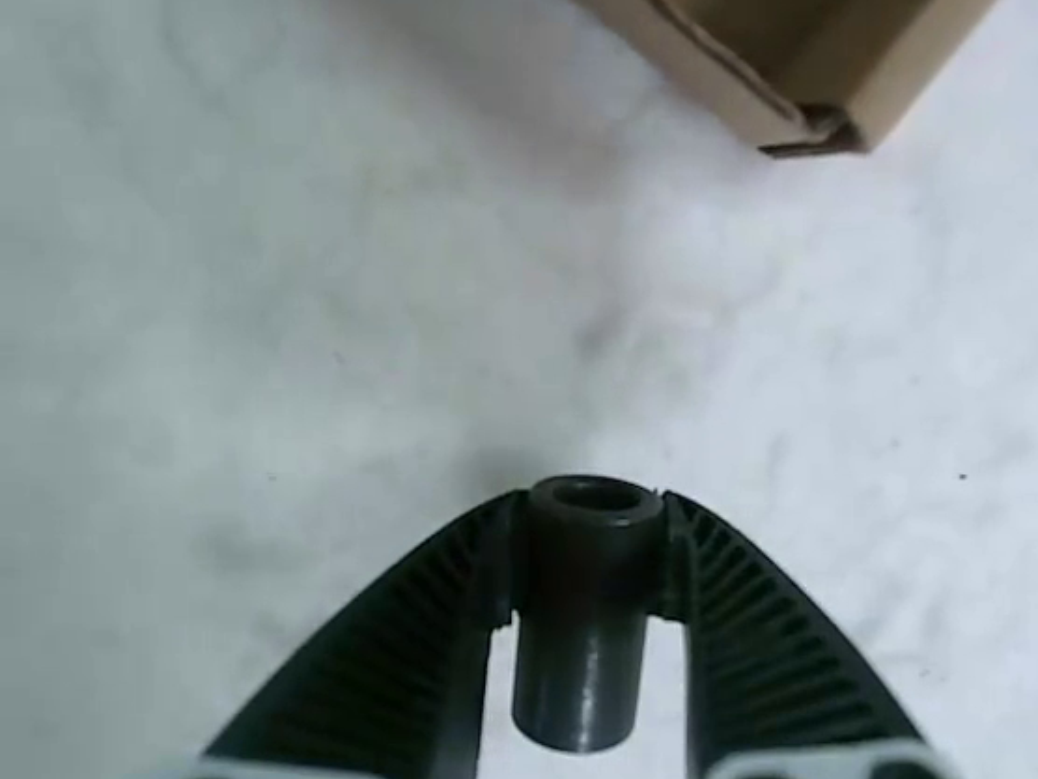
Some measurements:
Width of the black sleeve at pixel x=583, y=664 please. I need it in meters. 0.019 meters
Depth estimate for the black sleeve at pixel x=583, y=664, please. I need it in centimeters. 12.0 centimeters
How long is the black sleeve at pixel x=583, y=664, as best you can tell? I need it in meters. 0.040 meters
